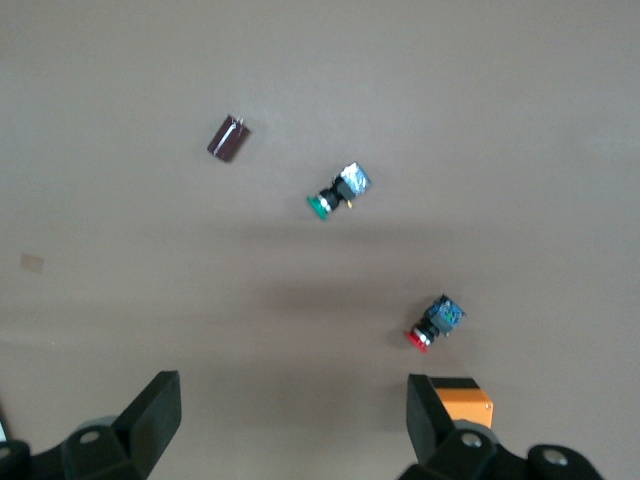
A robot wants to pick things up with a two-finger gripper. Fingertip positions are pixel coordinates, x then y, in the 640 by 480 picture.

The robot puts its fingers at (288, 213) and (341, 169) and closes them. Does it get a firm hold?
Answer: No

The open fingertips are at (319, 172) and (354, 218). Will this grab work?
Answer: Yes

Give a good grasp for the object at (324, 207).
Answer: [[325, 174], [354, 211]]

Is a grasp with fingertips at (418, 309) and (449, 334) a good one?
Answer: Yes

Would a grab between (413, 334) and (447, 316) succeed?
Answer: No

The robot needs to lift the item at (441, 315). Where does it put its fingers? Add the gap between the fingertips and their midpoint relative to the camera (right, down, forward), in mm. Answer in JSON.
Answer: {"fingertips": [[419, 302], [457, 329]], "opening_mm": 69, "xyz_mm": [160, 103, 533]}

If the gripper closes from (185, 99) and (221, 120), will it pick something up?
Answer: No

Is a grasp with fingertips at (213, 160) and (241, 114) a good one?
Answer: Yes

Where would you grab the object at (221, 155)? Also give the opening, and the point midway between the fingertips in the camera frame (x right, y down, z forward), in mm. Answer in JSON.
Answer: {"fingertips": [[213, 127], [246, 151]], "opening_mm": 51, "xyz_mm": [-117, -128, 487]}

